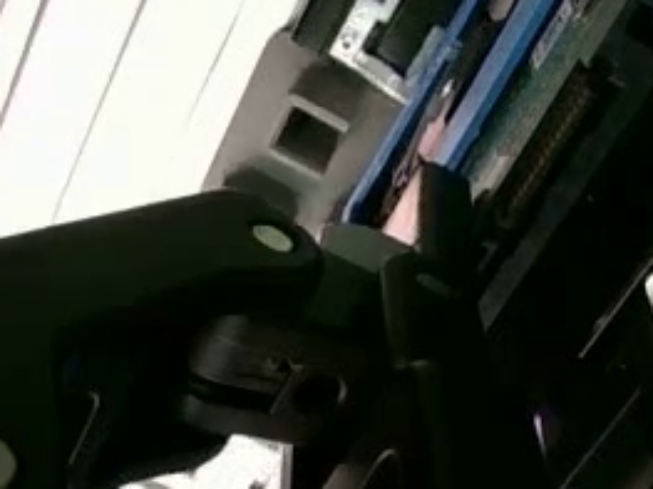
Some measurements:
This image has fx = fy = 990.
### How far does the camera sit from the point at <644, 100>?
Maybe 0.125 m.

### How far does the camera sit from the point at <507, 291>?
Maybe 0.135 m.

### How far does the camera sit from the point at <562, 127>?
Maybe 0.135 m.

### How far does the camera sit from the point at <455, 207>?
Maybe 0.137 m.

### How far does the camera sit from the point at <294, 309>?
Maybe 0.108 m.

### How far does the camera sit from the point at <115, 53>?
Maybe 0.472 m.

